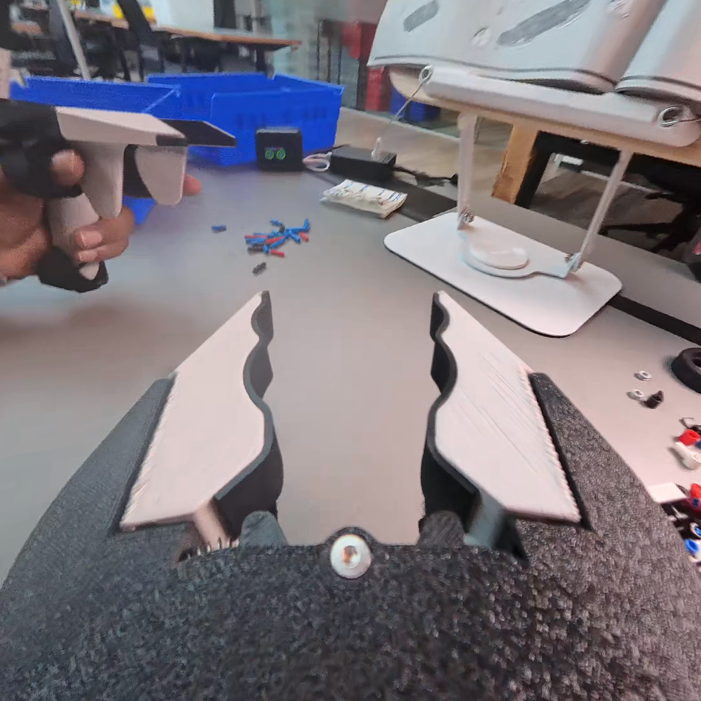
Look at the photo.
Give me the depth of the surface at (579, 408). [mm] Roughly 250 mm.
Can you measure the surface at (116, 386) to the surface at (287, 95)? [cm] About 56.7 cm apart.
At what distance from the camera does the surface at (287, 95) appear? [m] The camera is 0.573 m from the surface at (287, 95).
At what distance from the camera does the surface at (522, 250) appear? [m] Somewhere near 0.392 m.
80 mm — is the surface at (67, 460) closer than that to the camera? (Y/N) N
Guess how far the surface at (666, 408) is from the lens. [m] Estimated at 0.254 m.
